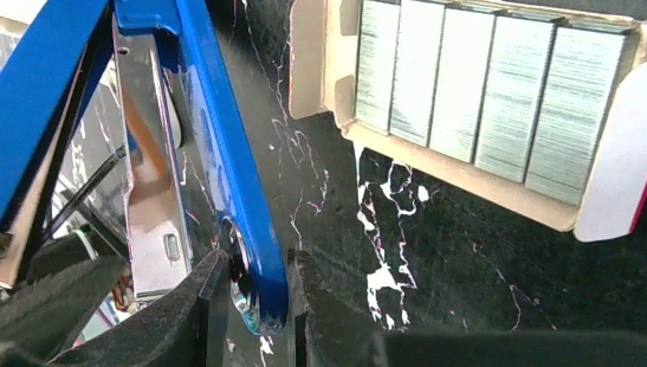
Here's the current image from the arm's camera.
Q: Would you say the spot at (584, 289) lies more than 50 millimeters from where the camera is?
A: yep
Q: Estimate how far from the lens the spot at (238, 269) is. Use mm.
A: 143
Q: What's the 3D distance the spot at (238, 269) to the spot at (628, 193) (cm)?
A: 9.5
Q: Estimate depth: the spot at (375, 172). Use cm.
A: 16.1
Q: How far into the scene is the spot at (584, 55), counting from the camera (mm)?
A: 100
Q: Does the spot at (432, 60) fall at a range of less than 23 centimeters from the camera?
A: yep
